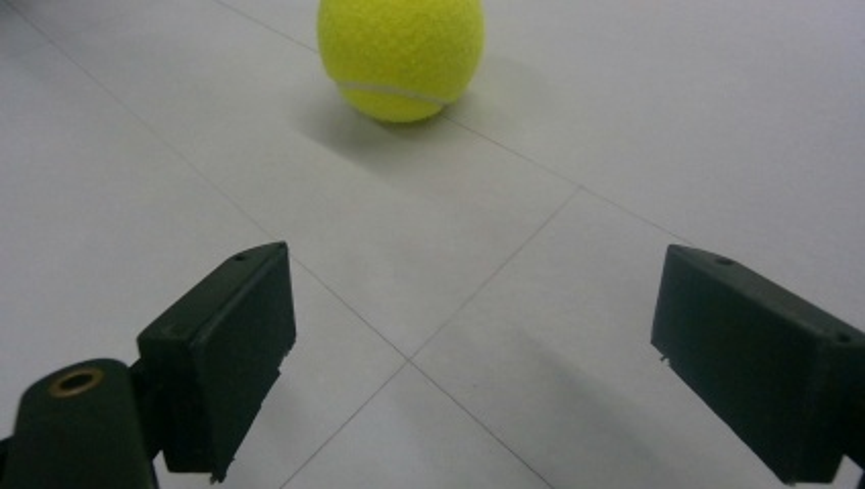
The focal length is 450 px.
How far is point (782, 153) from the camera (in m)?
0.173
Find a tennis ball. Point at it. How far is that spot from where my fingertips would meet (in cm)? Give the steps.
Where the fingertips would meet: at (466, 270), depth ~ 11.2 cm
Tennis ball: at (400, 45), depth ~ 15.4 cm
Forward = object depth - fingertip depth = 15.4 - 11.2 = 4.2 cm
Right of the fingertips ~ -2.0 cm
Down from the fingertips ~ -7.5 cm
Total distance = sqrt(forward**2 + right**2 + down**2) = sqrt(4.2**2 + (-2.0)**2 + (-7.5)**2) = 8.8 cm
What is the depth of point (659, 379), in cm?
12.1
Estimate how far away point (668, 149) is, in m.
0.178
